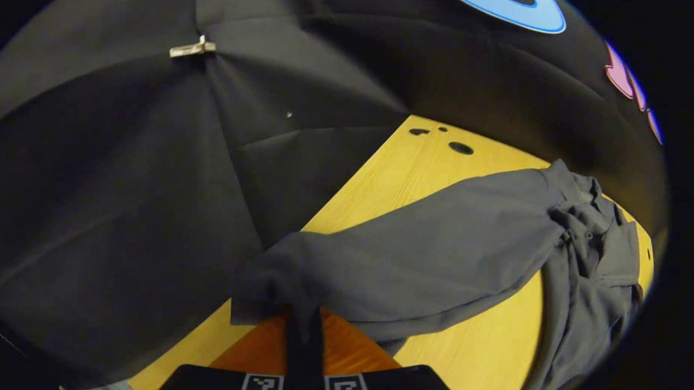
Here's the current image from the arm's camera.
<question>Is pixel x=139, y=165 more in the foreground than pixel x=335, y=269? Reply YES or NO.</question>
<answer>NO</answer>
<question>Is pixel x=507, y=270 more in the foreground than pixel x=166, y=85? Reply YES or NO.</question>
<answer>YES</answer>
<question>Is pixel x=478, y=315 more in the foreground than pixel x=169, y=253? Reply YES or NO.</question>
<answer>YES</answer>
<question>How far is pixel x=335, y=269 to pixel x=166, y=85 in inches? No need to be exact. Tell me briefly.</question>
<answer>It comes to 19 inches.</answer>
<question>Find the distance between pixel x=423, y=123 and the camera. Use inches. No need to be exact. Tell me briefly.</question>
<answer>23 inches from the camera.</answer>
